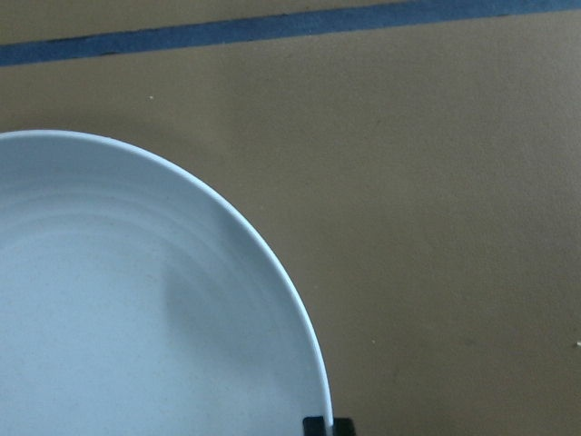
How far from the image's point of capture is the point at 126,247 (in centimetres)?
18.1

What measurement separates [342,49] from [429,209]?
0.078 m

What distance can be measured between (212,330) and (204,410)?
3.5 centimetres

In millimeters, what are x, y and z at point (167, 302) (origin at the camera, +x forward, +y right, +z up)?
(183, -54, -38)

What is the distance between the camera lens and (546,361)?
17.3cm

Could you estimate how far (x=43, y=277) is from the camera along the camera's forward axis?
0.186 m

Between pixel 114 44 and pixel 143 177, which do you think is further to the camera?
pixel 114 44

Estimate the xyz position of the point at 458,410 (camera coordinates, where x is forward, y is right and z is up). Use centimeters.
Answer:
(17.6, 7.0, -8.1)

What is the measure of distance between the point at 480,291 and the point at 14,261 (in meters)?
0.202

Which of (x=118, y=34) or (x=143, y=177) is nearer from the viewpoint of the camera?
(x=143, y=177)

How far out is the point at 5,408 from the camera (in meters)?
0.188

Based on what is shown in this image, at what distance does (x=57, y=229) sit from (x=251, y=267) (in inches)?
3.45

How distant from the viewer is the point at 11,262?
18.6 cm

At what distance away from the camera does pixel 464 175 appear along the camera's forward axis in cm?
17.6

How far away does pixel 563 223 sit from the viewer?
0.565 feet

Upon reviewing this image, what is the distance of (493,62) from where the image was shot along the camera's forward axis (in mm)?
175

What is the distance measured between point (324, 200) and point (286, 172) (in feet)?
0.068

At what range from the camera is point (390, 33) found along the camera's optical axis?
179mm

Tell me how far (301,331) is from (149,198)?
0.268ft

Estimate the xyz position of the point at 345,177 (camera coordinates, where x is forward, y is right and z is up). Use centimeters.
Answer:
(18.0, 2.3, 1.7)
